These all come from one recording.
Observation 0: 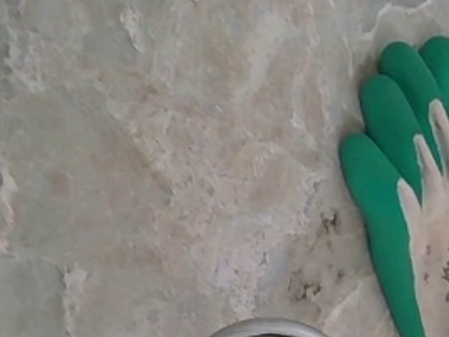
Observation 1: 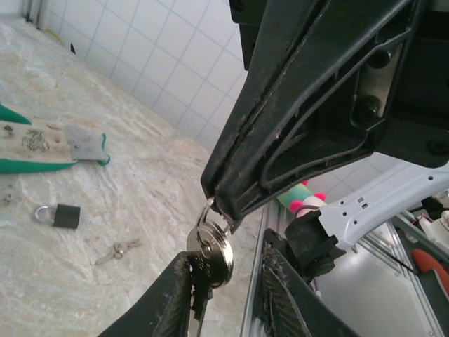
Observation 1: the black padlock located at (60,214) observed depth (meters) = 0.350
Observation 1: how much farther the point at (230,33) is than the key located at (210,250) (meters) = 0.542
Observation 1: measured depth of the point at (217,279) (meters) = 0.081
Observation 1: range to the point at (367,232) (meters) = 0.393
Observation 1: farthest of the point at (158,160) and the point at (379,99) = point at (158,160)
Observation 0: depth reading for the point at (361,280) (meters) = 0.305
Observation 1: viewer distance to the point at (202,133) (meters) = 0.756
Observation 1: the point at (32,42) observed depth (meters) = 0.589
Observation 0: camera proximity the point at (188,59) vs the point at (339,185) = point at (188,59)
